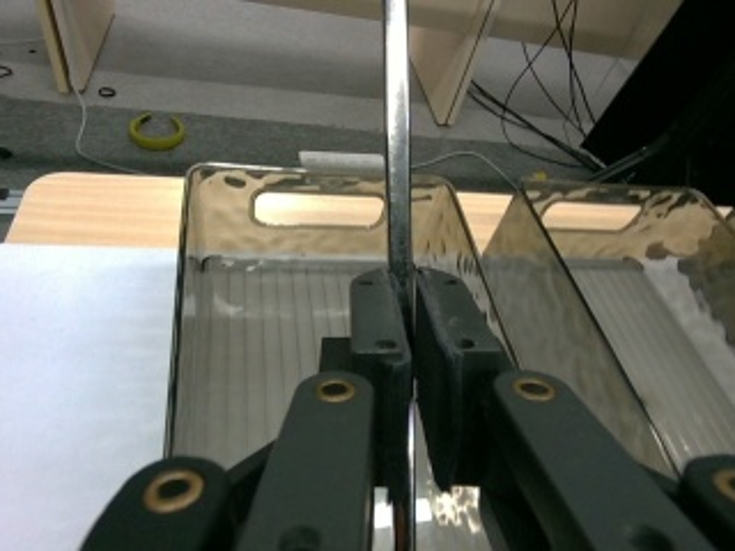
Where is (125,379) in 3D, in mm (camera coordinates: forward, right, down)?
(265, -130, 56)

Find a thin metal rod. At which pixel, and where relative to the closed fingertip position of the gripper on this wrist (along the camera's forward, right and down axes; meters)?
(398, 138), offset (-0.004, -0.002, -0.038)

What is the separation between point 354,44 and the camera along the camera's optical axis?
2.068m

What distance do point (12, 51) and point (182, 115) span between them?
1.965 feet

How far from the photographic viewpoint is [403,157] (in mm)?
109

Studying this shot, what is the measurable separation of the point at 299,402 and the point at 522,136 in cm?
192.5

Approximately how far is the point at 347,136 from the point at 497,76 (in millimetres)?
701

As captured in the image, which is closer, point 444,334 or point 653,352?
point 444,334

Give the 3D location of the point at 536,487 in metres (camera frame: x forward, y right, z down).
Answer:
(0.057, 0.019, 0.024)

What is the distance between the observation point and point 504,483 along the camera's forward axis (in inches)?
2.82

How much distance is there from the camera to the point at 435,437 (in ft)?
0.278

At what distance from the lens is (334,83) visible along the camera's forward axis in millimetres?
1827

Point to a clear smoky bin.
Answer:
(221, 334)

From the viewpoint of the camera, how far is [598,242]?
0.396 meters

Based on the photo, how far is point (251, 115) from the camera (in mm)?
1593

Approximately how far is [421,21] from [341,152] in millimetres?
450

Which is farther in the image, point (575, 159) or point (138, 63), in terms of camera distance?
point (575, 159)

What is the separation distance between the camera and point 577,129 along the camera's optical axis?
6.333 ft

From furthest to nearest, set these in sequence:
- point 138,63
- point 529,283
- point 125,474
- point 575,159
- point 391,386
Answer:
point 575,159 → point 138,63 → point 529,283 → point 125,474 → point 391,386
